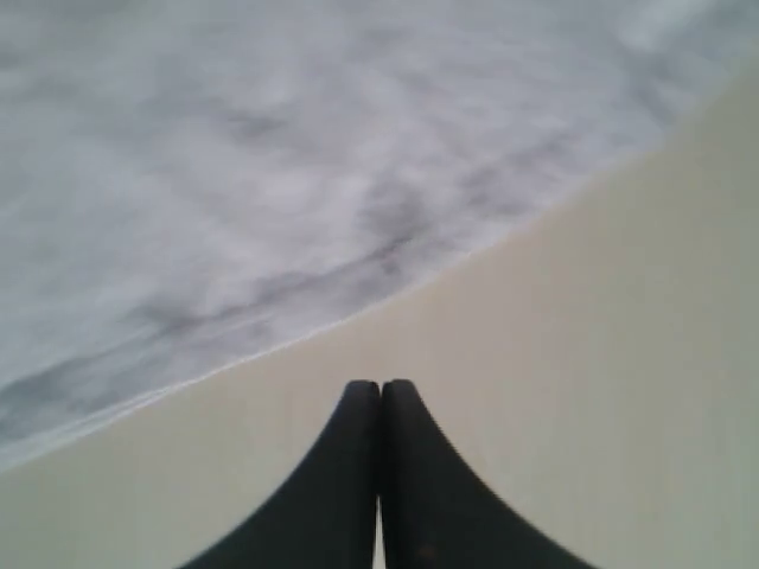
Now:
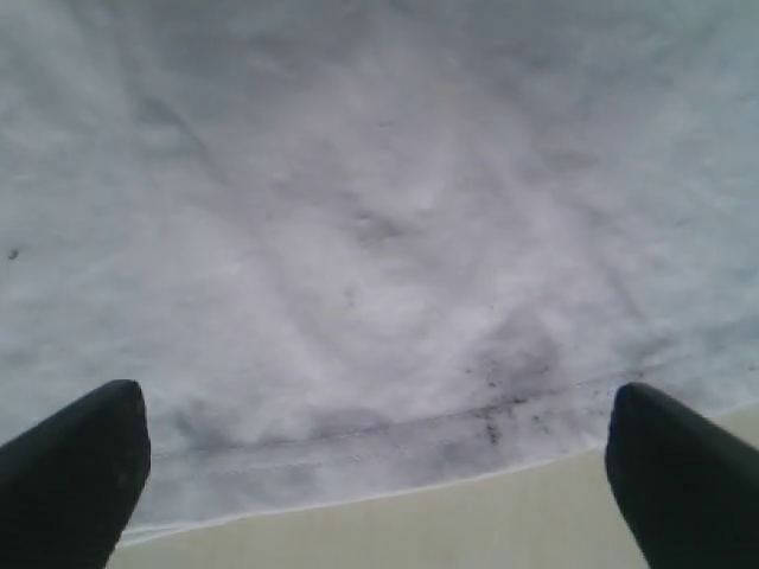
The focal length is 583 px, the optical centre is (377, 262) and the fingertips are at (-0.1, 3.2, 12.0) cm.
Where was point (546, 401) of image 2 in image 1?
[421, 235]
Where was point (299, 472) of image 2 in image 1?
[259, 327]
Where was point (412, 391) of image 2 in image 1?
[323, 250]
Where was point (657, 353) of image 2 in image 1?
[489, 182]
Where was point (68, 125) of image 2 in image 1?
out of view
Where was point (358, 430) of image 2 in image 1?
[292, 287]
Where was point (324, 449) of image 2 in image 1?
[272, 306]
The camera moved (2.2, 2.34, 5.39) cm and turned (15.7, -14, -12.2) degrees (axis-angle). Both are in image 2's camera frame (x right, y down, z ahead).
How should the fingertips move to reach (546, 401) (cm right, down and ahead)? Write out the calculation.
Same point in image 1: (421, 235)
Lens distortion: small
With the camera's turn undone = (421, 235) rotated by (-15.7, 14, 12.2) degrees = (560, 427)
Shift in y = 427 − 401 = 26 px
Pixels from centre = 427 − 262 = 165 px
Depth = (focal length × move down − pixels from centre × move ahead) / shift = (583 × 2.34 − 165 × 5.39) / 26 = (1364.22 − 889.35) / 26 = 474.87 / 26 = 18.3 cm
Right of the camera = (x − centre x) × depth / focal length = (546 − 377) × 18.3 / 583 = 5.3 cm
Down from the camera = (y − centre y) × depth / focal length = (401 − 262) × 18.3 / 583 = 4.4 cm
Offset = (right, down, depth) − fingertips = (5.3, 4.4, 18.3) − (-0.1, 3.2, 12.0) = (5.4, 1.2, 6.3) cm
Between the fingers? no
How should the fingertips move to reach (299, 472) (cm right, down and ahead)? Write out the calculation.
Same point in image 1: (259, 327)
Lens distortion: small
With the camera's turn undone = (259, 327) rotated by (-15.7, 14, 12.2) degrees = (371, 481)
Shift in x = 371 − 299 = 72 px
Pixels from centre = 371 − 377 = -6 px
Depth = (focal length × move right − pixels from centre × move ahead) / shift = (583 × 2.2 − (-6) × 5.39) / 72 = (1282.6 − (-32.34)) / 72 = 1314.94 / 72 = 18.3 cm
Right of the camera = (x − centre x) × depth / focal length = (299 − 377) × 18.3 / 583 = -2.4 cm
Down from the camera = (y − centre y) × depth / focal length = (472 − 262) × 18.3 / 583 = 6.6 cm
Offset = (right, down, depth) − fingertips = (-2.4, 6.6, 18.3) − (-0.1, 3.2, 12.0) = (-2.3, 3.4, 6.3) cm
Between the fingers? no
